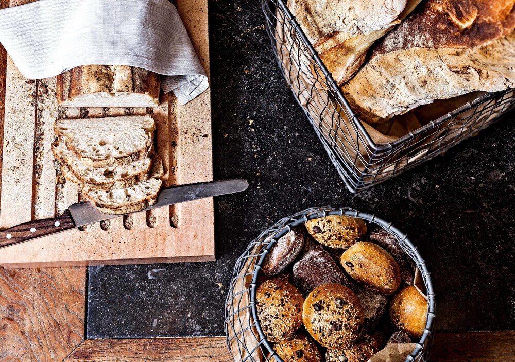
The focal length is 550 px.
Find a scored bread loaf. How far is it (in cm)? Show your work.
Pixel: (107, 87)
Edge pixels: (57, 86), (158, 87)
Size in pixels = √((158 - 57)² + (87 - 86)²) = 101 px
Real size ≈ 14.4 cm
Depth = focal length × real size / size in pixels = 550 × 14.4 / 101 = 78.4 cm
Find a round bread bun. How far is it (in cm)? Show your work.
Pixel: (333, 315)
Edge pixels: (317, 287), (348, 344)
Size in pixels = √((348 - 317)² + (344 - 287)²) = 65 px
Real size ≈ 7.5 cm
Depth = focal length × real size / size in pixels = 550 × 7.5 / 65 = 63.5 cm
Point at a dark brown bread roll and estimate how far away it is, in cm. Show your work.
Pixel: (279, 309)
Edge pixels: (276, 279), (281, 340)
Size in pixels = √((281 - 276)² + (340 - 279)²) = 61 px
Real size ≈ 7.2 cm
Depth = focal length × real size / size in pixels = 550 × 7.2 / 61 = 64.9 cm
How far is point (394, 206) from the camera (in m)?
0.82
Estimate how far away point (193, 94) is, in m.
0.83
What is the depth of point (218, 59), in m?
0.86
